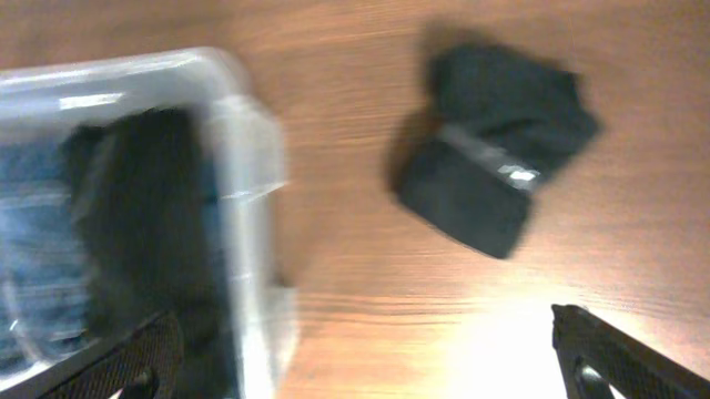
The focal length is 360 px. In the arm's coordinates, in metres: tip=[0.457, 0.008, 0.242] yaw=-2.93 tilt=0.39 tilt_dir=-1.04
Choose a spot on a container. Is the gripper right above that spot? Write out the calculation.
Container: pixel (56, 98)
Where the gripper would land: (387, 220)
Gap right in the picture ≈ -0.232 m
Gap up in the picture ≈ 0.097 m
Picture right, in the arm's axes = (cos(yaw), sin(yaw)) = (cos(-2.93), sin(-2.93)) = (-0.978, -0.210)
Picture up, in the arm's axes = (-sin(yaw), cos(yaw)) = (0.210, -0.978)
Move = gap right × picture right + gap up × picture up = -0.232 × (-0.978, -0.210) + 0.097 × (0.210, -0.978) = (0.247, -0.046) m
Goal = tip + move = (0.457, 0.008) + (0.247, -0.046) = (0.704, -0.038) m
Length of the move = √(0.247² + (-0.046)²) = 0.251 m
Lined up (within 0.02 m)? 0.251 ≥ 0.02, so no
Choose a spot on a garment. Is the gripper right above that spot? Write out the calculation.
Garment: pixel (518, 123)
Where the gripper would land: (387, 220)
Gap right in the picture ≈ 0.100 m
Gap up in the picture ≈ 0.082 m
Picture right, in the arm's axes = (cos(yaw), sin(yaw)) = (cos(-2.93), sin(-2.93)) = (-0.978, -0.210)
Picture up, in the arm's axes = (-sin(yaw), cos(yaw)) = (0.210, -0.978)
Move = gap right × picture right + gap up × picture up = 0.100 × (-0.978, -0.210) + 0.082 × (0.210, -0.978) = (-0.081, -0.101) m
Goal = tip + move = (0.457, 0.008) + (-0.081, -0.101) = (0.376, -0.093) m
Length of the move = √((-0.081)² + (-0.101)²) = 0.129 m
Lined up (within 0.02 m)? 0.129 ≥ 0.02, so no
